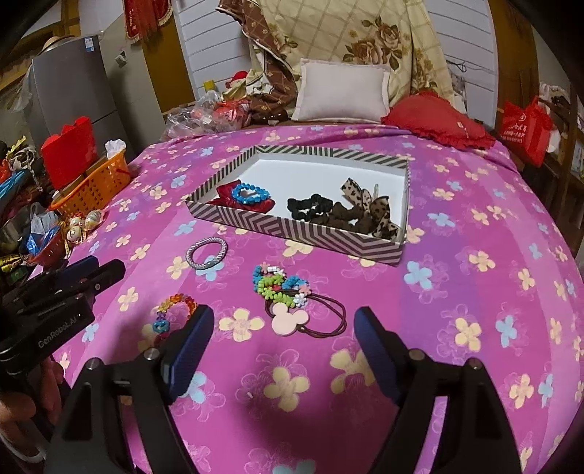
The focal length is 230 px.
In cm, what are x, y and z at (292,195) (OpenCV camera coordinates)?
(1.7, -8.8, 35.7)

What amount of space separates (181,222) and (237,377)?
0.28 m

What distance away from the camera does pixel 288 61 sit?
2.508 feet

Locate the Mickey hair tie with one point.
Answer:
(292, 315)

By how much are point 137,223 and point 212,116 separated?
0.74m

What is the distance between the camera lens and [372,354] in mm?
87

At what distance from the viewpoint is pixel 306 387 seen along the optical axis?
16.0 centimetres

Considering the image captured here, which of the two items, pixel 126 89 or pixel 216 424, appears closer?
pixel 216 424

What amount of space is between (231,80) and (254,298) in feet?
3.98

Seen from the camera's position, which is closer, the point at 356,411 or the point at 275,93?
the point at 356,411

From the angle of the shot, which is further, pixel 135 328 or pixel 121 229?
pixel 121 229

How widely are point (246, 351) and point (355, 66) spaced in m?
1.12

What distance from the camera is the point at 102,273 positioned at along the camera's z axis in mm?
134

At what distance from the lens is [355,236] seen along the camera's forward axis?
226 mm

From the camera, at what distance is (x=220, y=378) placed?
175 millimetres

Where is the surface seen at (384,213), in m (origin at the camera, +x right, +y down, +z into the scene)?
(0.112, -0.039, 0.224)

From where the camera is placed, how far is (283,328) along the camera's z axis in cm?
19.7

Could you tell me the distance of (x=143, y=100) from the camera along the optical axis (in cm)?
116.9
